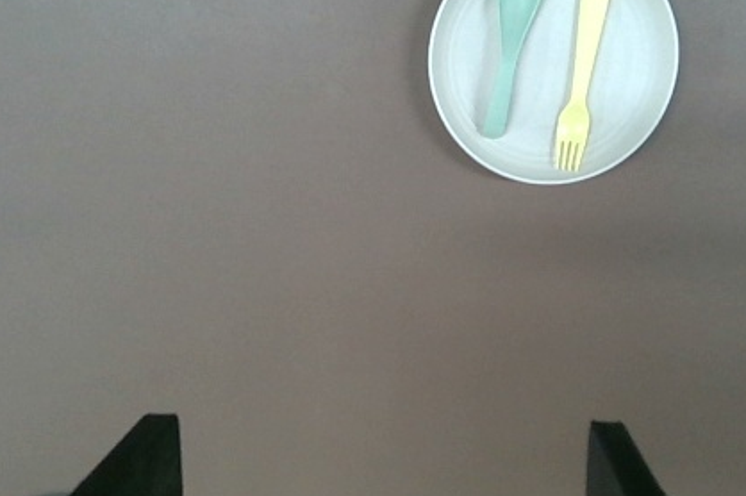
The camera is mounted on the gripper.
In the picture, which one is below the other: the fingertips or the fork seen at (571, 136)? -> The fingertips appear below the fork seen at (571, 136) in the picture.
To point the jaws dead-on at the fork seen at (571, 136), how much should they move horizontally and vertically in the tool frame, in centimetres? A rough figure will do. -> Shift 13 cm right and 8 cm up.
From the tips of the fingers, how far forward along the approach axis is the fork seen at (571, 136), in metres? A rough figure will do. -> 0.42 m.
